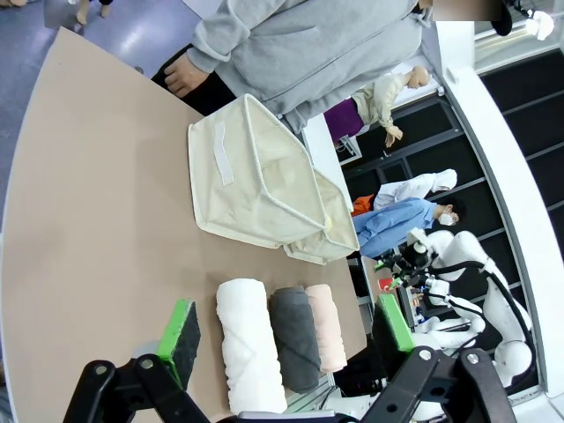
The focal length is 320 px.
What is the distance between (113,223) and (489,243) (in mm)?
4410

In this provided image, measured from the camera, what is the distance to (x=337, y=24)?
0.604 metres

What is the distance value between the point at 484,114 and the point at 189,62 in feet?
14.105

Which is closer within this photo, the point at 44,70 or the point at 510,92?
the point at 44,70

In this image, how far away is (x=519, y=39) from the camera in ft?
10.041

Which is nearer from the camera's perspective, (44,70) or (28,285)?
(28,285)

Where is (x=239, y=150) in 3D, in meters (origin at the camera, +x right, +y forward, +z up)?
(-0.067, 0.500, 0.105)

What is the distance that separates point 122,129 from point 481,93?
4.621 meters

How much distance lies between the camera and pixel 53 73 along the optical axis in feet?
1.054

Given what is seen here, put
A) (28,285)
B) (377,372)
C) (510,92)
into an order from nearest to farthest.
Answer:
(28,285) → (377,372) → (510,92)

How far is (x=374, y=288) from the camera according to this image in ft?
6.720

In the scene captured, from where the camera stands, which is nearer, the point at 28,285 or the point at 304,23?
the point at 28,285

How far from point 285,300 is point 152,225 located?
0.958ft

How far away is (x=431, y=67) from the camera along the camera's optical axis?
3520 mm

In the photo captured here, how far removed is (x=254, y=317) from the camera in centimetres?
45.6

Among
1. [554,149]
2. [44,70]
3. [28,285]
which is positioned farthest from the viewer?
[554,149]

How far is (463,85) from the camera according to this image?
369.7 cm

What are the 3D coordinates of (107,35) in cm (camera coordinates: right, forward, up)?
(-99.2, 143.1, 103.3)

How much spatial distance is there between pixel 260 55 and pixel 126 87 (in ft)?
1.102

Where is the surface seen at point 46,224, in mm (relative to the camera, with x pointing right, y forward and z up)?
(-249, 275, -8)

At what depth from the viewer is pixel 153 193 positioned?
446 mm

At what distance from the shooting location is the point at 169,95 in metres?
0.556

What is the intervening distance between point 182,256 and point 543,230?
4.267 m
